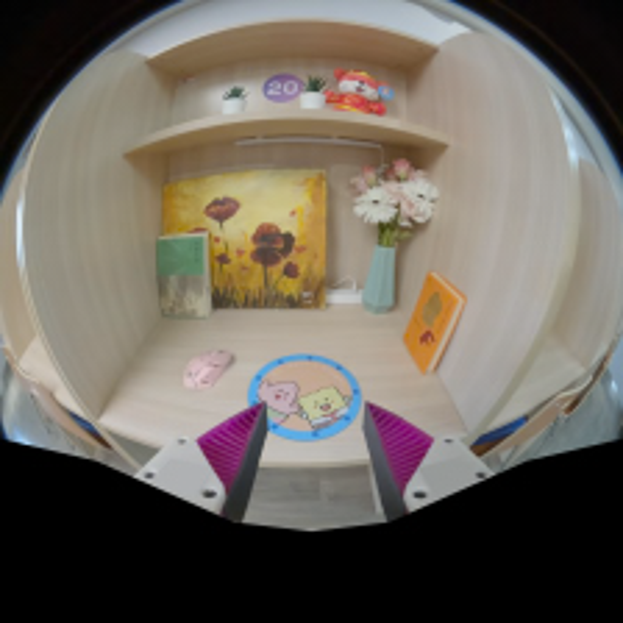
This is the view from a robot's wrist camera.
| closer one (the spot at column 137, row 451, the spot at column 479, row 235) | spot at column 479, row 235 |
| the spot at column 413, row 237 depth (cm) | 61 |
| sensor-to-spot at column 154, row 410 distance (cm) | 37 |
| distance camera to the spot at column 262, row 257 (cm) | 65 |
